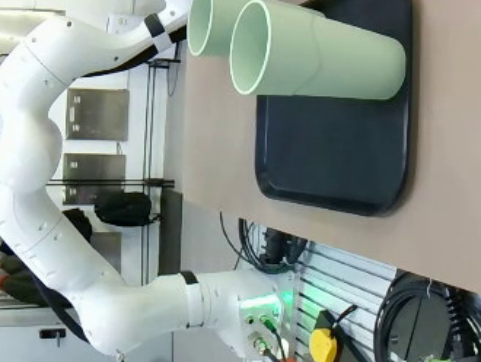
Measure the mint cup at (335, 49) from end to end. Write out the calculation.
Physical size ≈ 17.0 cm
Edges: (232, 45), (404, 53)
Size in the image = √((404 − 232)² + (53 − 45)²) = 172 px
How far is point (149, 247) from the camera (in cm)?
439.3
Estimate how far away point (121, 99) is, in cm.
413.6
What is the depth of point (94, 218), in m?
4.143
